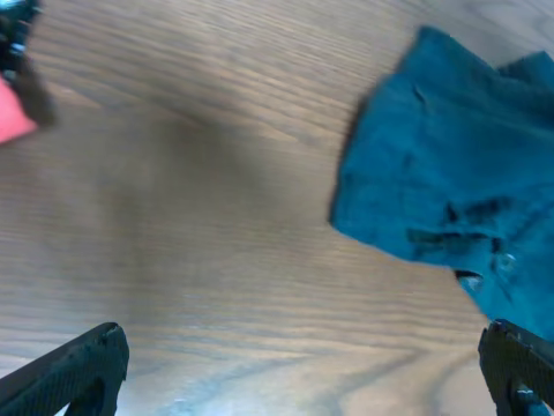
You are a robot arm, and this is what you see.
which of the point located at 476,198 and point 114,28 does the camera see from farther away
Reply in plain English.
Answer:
The point located at 476,198 is deeper.
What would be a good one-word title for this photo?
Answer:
Teal
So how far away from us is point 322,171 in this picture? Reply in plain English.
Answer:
I'd estimate 0.339 metres.
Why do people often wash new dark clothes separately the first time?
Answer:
The dye can run and stain lighter clothes in the same wash.
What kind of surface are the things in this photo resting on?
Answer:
A wood-grain surface
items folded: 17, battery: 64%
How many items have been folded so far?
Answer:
17 items
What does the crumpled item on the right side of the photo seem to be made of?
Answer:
It seems to be made of soft fabric.
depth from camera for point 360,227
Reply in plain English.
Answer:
Approximately 0.335 metres.
